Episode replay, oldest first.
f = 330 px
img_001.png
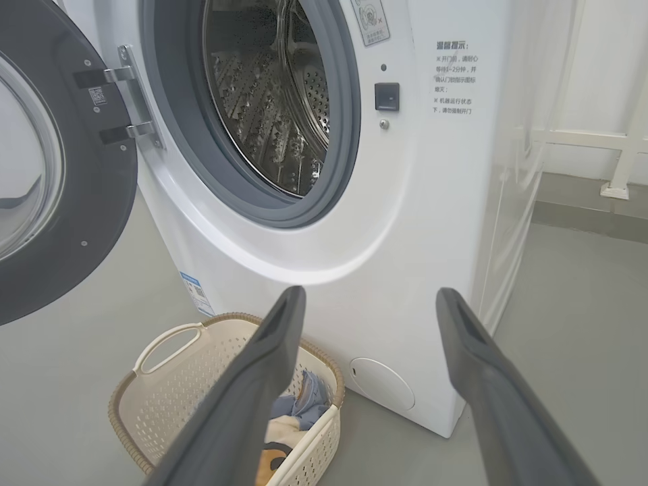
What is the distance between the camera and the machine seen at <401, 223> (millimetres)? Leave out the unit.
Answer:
316
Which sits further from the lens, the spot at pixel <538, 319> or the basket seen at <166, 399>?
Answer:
spot at pixel <538, 319>
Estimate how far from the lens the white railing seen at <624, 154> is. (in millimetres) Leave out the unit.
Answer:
863
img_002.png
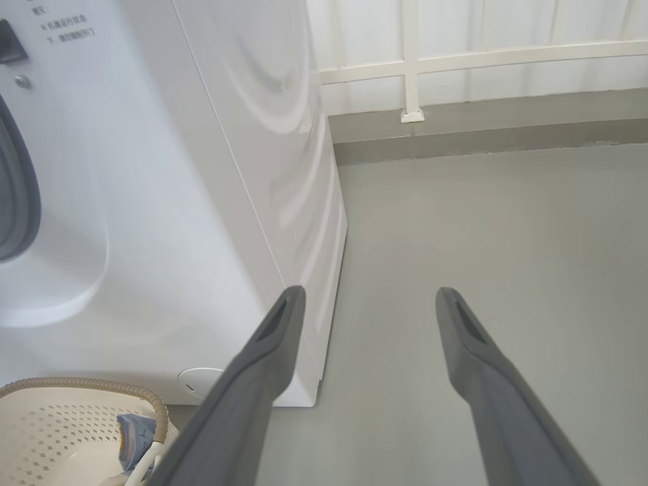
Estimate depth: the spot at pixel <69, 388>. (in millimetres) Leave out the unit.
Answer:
430
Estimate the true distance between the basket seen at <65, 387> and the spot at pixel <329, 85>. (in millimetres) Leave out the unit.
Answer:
1076
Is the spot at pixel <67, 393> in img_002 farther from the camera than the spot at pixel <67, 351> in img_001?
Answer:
no
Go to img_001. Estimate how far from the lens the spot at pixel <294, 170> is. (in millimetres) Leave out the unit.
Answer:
581
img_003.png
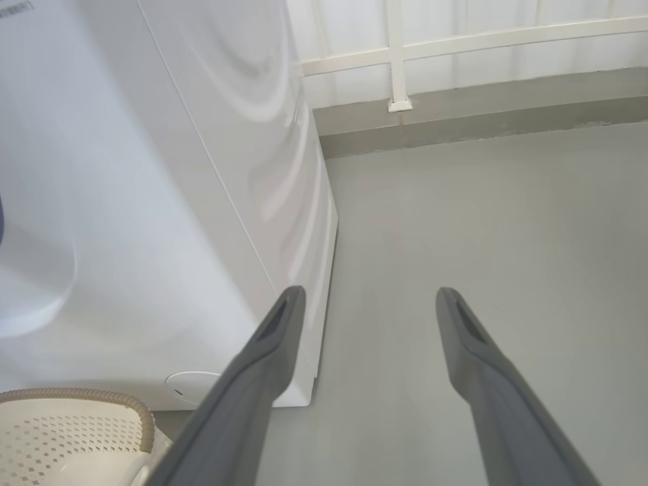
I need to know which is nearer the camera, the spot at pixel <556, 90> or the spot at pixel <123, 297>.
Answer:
spot at pixel <123, 297>
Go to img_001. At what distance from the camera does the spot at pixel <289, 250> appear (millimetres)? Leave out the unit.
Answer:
480
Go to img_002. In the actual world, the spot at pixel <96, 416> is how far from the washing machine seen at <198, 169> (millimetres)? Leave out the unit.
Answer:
423
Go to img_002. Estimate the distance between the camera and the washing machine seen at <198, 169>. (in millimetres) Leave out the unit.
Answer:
238
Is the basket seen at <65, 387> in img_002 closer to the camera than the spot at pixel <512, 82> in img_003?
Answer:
yes
